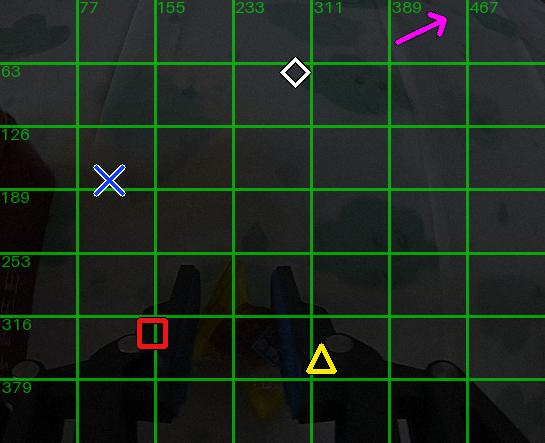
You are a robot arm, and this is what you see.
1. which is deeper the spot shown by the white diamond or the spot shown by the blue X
It would be the spot shown by the white diamond.
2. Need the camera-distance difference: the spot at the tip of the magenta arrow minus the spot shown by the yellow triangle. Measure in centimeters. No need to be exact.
My estimate is 16 cm.
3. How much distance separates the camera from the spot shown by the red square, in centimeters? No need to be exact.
Close to 9 cm.
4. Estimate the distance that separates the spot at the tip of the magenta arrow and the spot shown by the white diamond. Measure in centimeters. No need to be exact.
Just about 17 cm.
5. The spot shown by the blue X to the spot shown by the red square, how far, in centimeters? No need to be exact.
Roughly 8 cm in a straight line.
